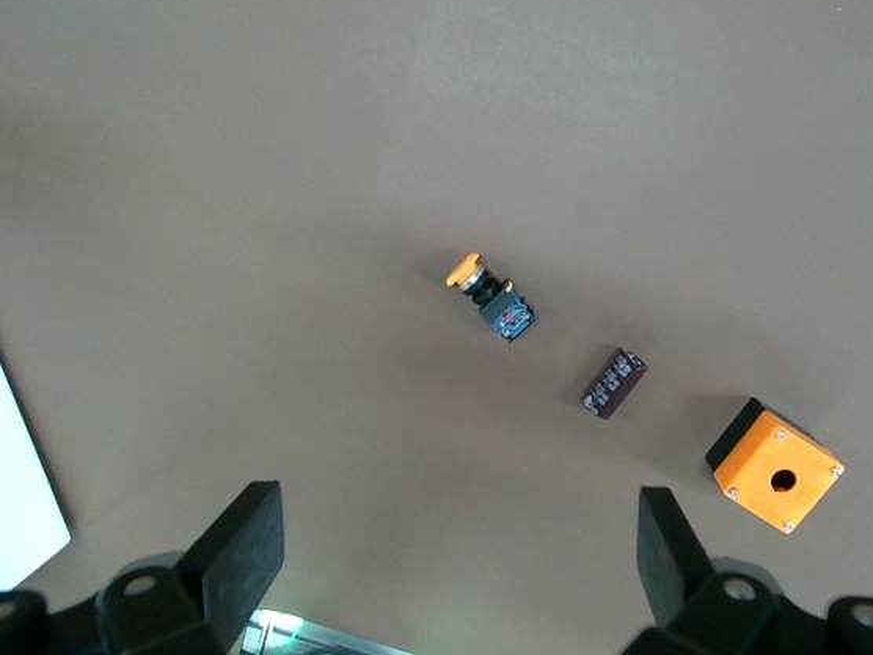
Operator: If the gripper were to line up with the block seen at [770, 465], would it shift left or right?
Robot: Right.
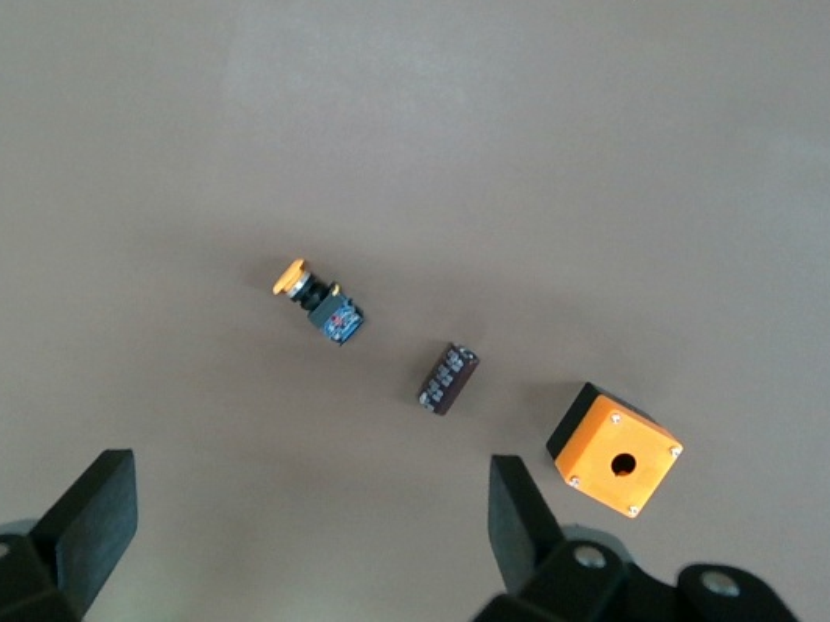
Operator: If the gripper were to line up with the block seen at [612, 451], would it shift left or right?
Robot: Right.
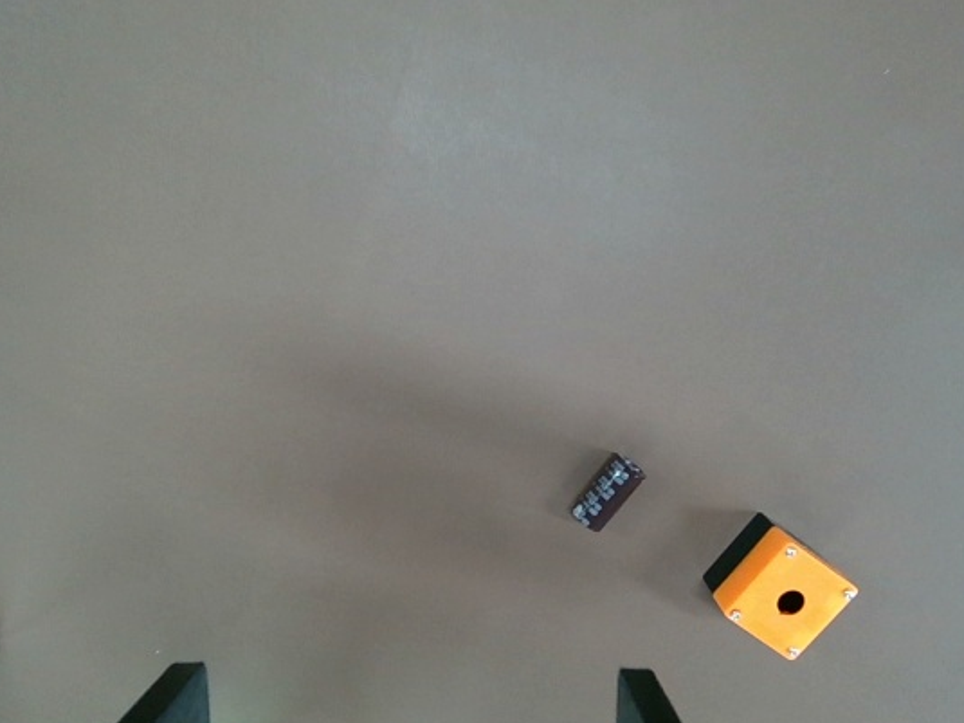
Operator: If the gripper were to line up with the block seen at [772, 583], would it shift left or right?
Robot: Right.
